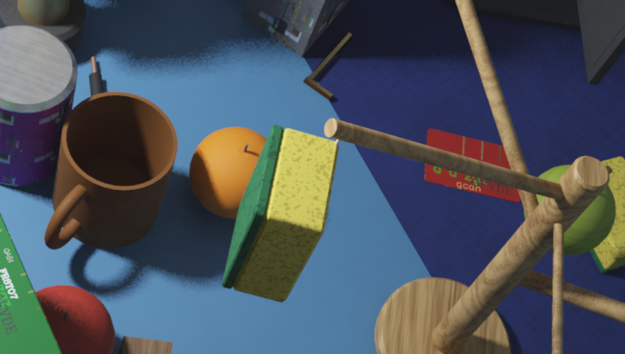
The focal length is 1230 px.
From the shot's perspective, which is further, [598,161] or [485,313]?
[485,313]

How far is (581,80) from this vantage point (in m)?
1.14

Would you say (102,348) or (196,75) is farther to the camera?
(196,75)

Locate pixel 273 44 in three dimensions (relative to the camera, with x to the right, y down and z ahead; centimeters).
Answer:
(-3.4, -11.4, 106.6)

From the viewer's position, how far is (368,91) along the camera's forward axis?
3.504ft

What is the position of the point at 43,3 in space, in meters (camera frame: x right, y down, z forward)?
(-0.207, -0.133, 0.949)

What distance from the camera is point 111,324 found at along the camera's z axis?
84.7 centimetres

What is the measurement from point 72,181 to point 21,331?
0.707 ft

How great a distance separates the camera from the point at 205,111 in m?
1.01

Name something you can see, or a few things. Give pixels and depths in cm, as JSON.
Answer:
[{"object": "sponge", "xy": [281, 214], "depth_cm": 62.3}]

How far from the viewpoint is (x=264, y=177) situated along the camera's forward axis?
63.1 cm

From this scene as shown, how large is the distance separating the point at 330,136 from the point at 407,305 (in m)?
0.34

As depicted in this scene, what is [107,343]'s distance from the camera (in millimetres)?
837

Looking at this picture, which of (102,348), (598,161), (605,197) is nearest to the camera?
(598,161)

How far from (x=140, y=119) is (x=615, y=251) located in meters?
0.40

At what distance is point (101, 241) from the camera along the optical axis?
91.8 cm

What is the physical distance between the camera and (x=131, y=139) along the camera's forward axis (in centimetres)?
94.0

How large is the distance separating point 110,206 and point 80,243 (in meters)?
0.07
